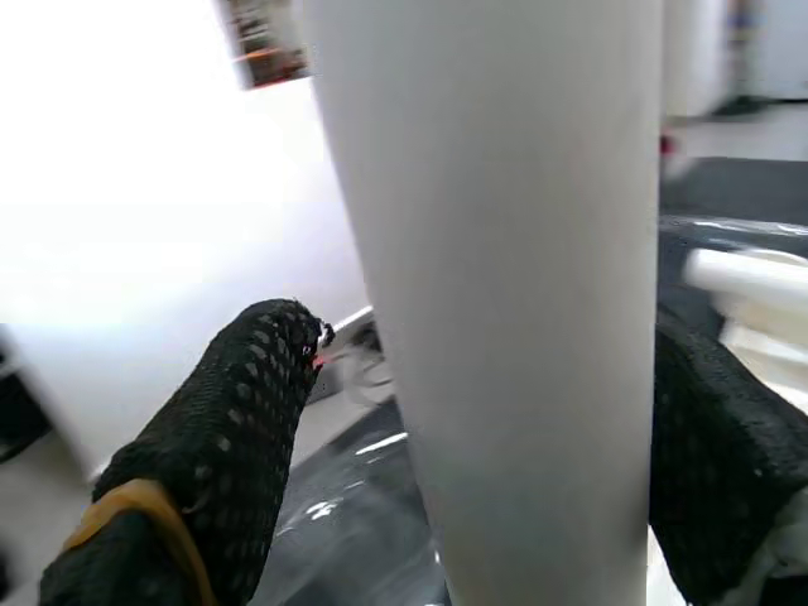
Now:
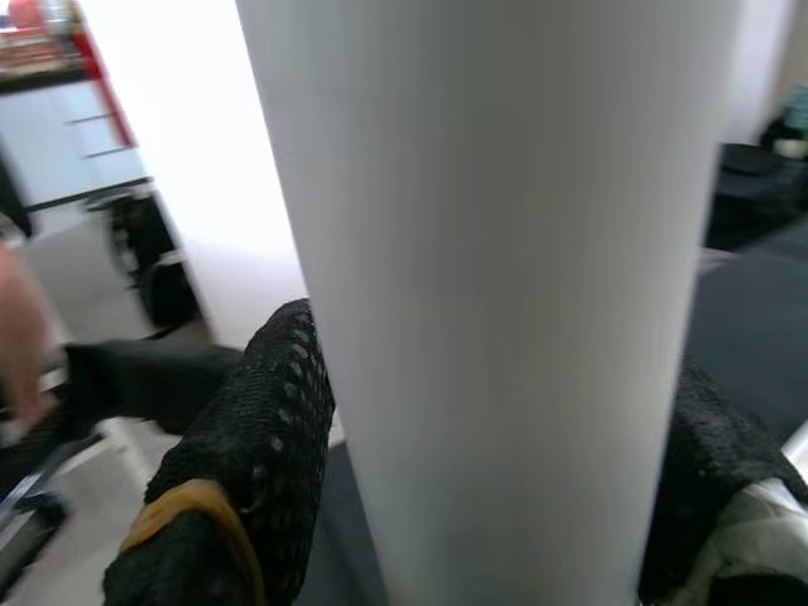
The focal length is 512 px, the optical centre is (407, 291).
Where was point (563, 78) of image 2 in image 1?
out of view
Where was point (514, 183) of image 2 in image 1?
out of view
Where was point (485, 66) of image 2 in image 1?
out of view
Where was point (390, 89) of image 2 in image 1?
out of view
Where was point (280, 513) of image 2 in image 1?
on the gripper
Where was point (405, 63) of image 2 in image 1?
out of view
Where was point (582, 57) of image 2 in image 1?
out of view
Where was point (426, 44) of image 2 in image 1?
out of view
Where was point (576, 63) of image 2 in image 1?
out of view
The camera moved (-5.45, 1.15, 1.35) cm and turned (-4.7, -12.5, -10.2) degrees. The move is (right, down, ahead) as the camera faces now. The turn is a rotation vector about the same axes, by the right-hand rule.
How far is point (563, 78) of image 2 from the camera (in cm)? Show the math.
Same point in image 1: out of view, so can't triangulate
Depth ≈ 4.2 cm
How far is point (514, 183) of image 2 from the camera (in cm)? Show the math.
Same point in image 1: out of view, so can't triangulate
Depth ≈ 4.5 cm
